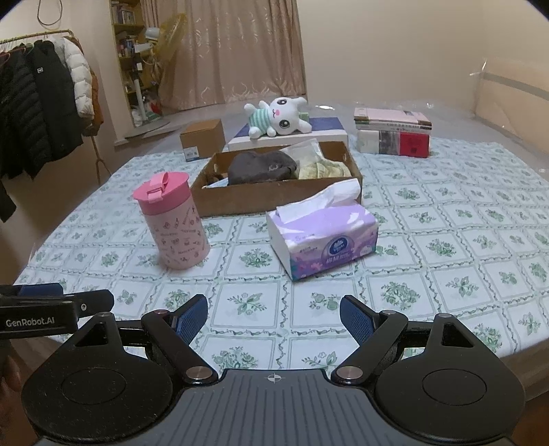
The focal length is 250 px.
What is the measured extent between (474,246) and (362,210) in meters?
0.22

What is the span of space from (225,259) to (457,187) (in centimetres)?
52.7

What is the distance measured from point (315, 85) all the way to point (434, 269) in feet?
4.54

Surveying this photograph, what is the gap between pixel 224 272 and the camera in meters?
0.37

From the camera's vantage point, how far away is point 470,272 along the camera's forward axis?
0.962 ft

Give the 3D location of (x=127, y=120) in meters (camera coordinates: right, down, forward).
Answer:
(-1.188, -0.945, 1.680)

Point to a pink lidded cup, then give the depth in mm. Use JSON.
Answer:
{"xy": [172, 220], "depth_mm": 347}

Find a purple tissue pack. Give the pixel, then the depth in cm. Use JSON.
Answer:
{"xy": [323, 237], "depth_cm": 31.1}

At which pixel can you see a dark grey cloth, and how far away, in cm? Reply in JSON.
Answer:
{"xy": [261, 166], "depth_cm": 50.2}

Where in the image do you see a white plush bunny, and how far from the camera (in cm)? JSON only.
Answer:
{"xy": [280, 117], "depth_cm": 67.0}

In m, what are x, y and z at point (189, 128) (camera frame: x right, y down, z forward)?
(-0.287, -0.369, 0.789)

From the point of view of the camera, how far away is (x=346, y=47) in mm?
1149

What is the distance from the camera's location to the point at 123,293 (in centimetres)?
35.5

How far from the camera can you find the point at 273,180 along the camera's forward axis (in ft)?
1.50

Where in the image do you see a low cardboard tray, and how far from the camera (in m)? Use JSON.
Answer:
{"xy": [268, 199], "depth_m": 0.471}

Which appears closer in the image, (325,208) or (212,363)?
(212,363)

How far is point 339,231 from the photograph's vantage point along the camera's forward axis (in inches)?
12.41

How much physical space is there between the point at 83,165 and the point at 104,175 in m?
0.22

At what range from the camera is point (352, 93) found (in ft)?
4.32

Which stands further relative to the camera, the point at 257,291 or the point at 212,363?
the point at 257,291

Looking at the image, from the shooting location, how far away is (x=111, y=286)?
1.214 ft

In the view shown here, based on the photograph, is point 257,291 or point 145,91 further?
point 145,91
